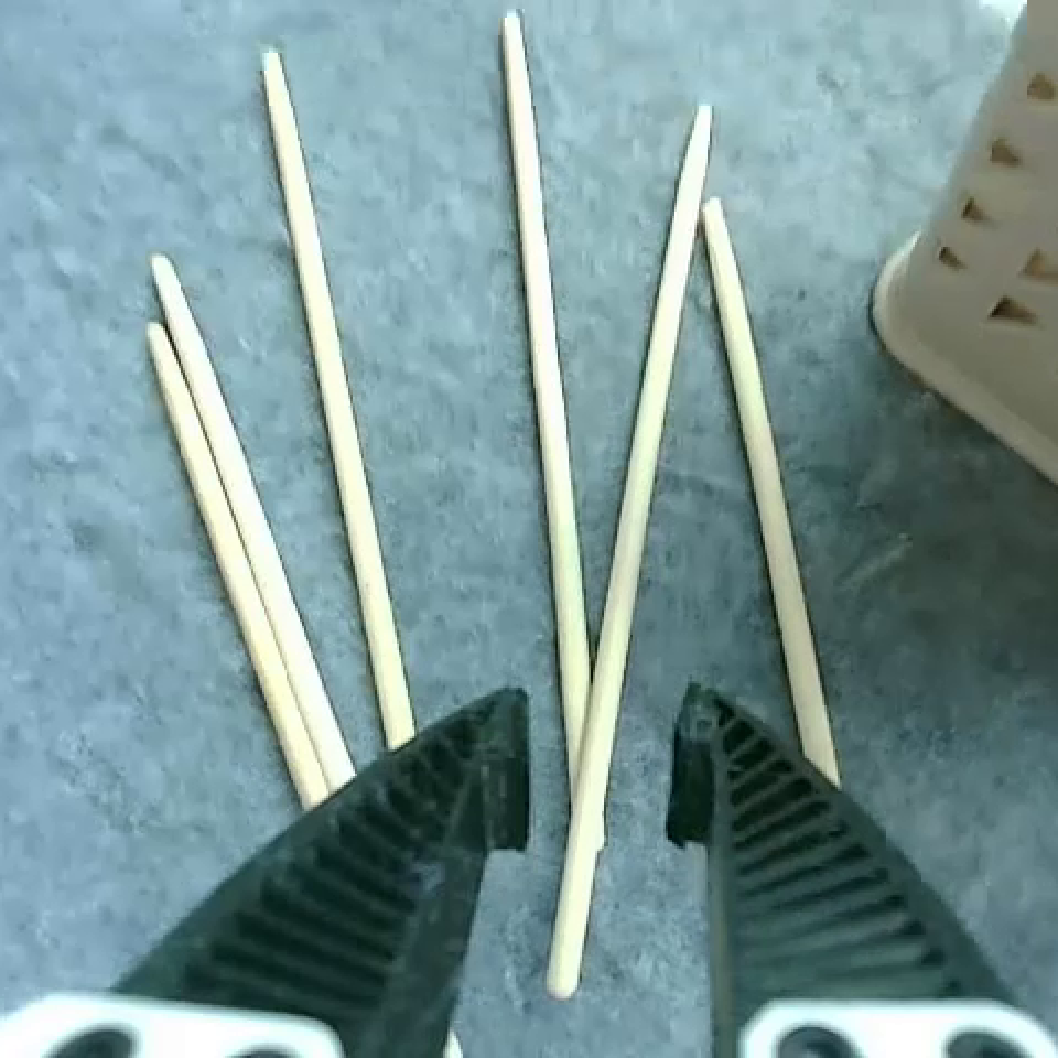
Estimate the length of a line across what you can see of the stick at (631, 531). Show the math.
True size ≈ 19.3 cm
Edge pixels: (559, 997), (698, 111)
Size in the image = √((698 - 559)² + (997 - 111)²) = 897 px
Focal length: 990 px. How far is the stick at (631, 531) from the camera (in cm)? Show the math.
Depth = focal length · true size / size in the image = 990 · 19.3 / 897 = 21.3 cm
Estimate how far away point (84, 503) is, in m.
0.209
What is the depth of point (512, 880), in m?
0.186
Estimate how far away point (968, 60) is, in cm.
23.8
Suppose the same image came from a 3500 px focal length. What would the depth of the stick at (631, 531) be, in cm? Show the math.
Depth = focal length · true size / size in the image = 3500 · 19.3 / 897 = 75.3 cm
